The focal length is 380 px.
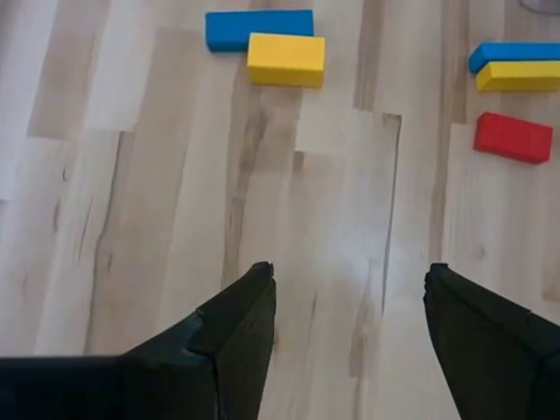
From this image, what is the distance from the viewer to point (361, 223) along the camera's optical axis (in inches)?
12.08

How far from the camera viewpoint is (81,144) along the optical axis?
1.071ft

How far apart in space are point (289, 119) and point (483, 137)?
164 mm

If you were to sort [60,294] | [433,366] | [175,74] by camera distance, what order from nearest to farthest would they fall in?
[433,366]
[60,294]
[175,74]

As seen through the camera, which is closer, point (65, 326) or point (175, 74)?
point (65, 326)

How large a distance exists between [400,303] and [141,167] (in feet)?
0.783

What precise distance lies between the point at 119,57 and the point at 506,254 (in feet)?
1.209

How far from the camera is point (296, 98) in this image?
0.325 metres

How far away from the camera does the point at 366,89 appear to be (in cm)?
32.4

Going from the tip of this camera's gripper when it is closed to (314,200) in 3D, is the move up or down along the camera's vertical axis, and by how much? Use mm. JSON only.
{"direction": "up", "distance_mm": 28}

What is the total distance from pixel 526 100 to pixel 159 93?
0.322 meters

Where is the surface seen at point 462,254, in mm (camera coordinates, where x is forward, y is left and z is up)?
(299, -151, -37)

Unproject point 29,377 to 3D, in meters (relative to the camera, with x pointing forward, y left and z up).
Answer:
(0.038, 0.023, -0.016)

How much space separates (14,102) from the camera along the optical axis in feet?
1.096

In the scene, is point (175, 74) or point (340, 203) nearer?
point (340, 203)

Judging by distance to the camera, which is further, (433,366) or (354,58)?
(354,58)

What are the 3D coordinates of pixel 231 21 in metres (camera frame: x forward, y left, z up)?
(0.321, 0.040, 0.158)

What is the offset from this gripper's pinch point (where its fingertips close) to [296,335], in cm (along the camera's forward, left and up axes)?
(18.8, 0.7, -7.9)

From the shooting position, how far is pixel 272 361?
294 mm

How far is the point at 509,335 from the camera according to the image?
0.062 m

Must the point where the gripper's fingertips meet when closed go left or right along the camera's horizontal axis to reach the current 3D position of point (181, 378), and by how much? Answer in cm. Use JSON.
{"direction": "left", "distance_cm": 3.3}

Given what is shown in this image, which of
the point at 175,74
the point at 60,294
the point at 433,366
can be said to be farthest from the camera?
the point at 175,74

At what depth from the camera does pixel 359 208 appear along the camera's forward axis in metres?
0.309

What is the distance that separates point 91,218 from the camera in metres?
0.317

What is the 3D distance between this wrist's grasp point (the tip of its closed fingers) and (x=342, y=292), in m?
0.199

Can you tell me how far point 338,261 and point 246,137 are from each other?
129 millimetres

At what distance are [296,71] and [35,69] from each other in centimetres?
22.1
